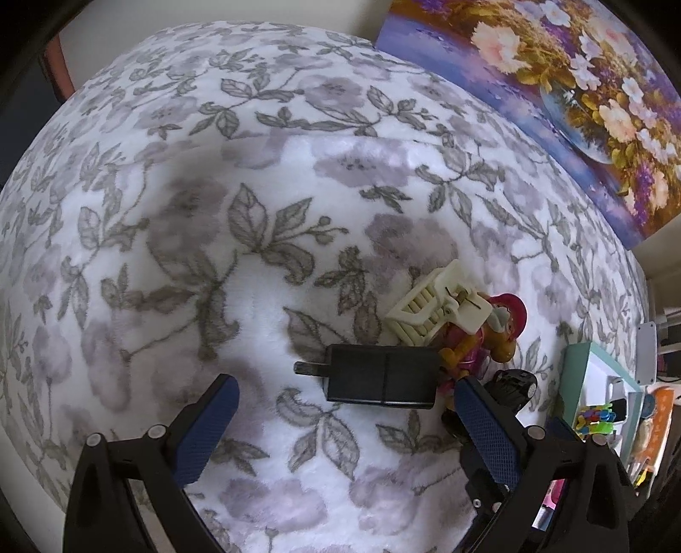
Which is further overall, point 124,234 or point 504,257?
point 504,257

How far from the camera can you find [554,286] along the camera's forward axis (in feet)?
0.634

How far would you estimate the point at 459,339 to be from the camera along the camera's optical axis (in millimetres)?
133

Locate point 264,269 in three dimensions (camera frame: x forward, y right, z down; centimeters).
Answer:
(14.9, -4.7, -1.8)

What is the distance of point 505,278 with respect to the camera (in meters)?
0.183

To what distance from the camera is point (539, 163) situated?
0.241 meters

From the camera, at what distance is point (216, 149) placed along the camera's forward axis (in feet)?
0.493

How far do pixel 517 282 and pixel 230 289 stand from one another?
8.51 inches

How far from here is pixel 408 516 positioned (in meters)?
0.131

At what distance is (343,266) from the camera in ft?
0.522

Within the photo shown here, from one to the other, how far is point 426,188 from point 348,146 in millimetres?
68

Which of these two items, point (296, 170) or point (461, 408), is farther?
point (296, 170)

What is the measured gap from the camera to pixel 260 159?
161 mm

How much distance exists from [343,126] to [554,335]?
0.875ft

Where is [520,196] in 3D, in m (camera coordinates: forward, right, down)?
(0.203, 0.175, -0.103)

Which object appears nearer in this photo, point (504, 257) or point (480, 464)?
point (480, 464)

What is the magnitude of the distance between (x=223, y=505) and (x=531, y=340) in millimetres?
260
